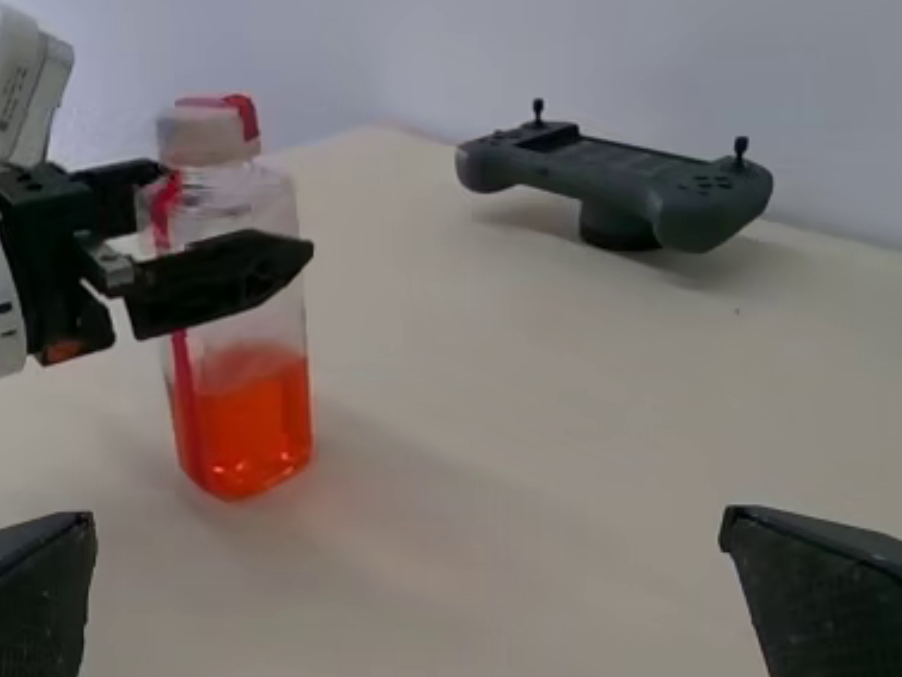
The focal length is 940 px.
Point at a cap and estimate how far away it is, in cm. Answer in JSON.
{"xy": [209, 130], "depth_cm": 30.6}
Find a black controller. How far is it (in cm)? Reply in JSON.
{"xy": [649, 199], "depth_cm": 52.7}
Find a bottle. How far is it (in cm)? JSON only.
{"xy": [240, 391], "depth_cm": 36.4}
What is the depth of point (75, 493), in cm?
39.4
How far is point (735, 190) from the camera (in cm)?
51.7
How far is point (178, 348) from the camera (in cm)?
35.0
